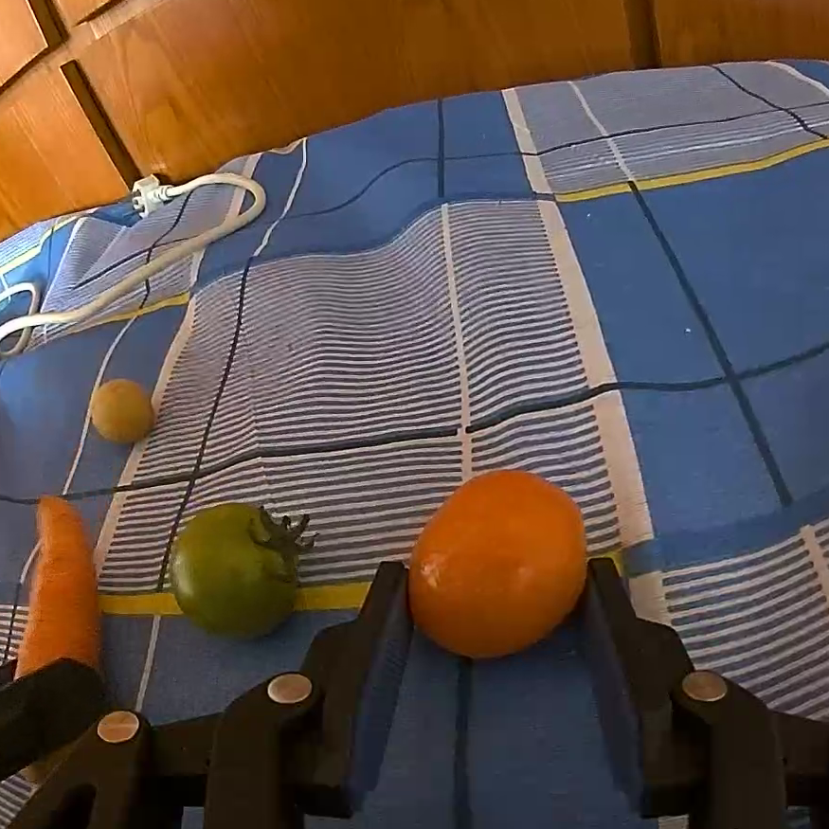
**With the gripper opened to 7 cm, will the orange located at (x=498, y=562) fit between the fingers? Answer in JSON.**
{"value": true}

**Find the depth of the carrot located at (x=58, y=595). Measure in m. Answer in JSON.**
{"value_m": 0.124}

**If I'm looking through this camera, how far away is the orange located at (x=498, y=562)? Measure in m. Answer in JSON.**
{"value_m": 0.103}

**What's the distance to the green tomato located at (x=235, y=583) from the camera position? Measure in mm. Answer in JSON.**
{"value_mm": 118}

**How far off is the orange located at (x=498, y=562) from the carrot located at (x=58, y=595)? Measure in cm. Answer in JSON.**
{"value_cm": 12.6}

